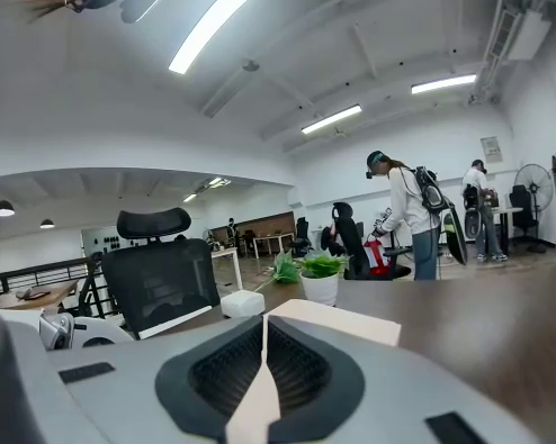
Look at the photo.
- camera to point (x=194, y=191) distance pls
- 16.9 ft.
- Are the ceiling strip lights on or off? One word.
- On
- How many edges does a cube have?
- A cube has 12 edges.
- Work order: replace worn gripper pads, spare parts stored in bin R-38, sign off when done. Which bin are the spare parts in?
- The spare parts are in bin R-38.
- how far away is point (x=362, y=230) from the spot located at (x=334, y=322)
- 13.9 ft.
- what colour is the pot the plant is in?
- White
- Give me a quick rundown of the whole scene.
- It's a wide-angle view of a bright, white-walled workspace with desks, office chairs and strip lights. A potted plant sits on the table just beyond the gripper. A few people are on their feet further back, including one in a cap with a backpack on.
